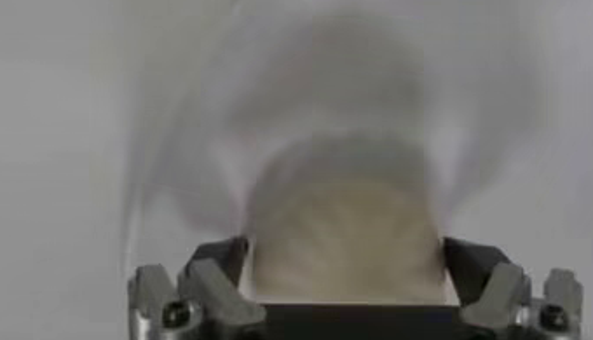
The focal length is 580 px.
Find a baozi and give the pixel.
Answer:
(342, 239)

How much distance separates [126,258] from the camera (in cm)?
25.2

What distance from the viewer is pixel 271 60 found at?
0.23 meters

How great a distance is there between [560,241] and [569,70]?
0.08 meters

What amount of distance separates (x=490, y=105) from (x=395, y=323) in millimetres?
127

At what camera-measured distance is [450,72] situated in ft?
0.81

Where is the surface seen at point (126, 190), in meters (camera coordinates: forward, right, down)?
(0.251, -0.072, 0.009)

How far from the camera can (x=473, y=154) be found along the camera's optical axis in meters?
0.25

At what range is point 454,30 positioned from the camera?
0.24m

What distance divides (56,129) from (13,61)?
34mm

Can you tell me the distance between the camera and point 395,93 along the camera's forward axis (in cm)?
24.6

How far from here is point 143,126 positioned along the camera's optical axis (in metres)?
0.25

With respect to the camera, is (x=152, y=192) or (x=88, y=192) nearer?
(x=152, y=192)

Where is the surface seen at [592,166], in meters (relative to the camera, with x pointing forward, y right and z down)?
(0.256, 0.134, -0.002)

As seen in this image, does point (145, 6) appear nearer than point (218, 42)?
No

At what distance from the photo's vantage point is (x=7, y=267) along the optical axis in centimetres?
25.0

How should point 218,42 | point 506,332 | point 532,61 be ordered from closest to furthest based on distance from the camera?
point 506,332 < point 218,42 < point 532,61

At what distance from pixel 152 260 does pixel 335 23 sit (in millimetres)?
120
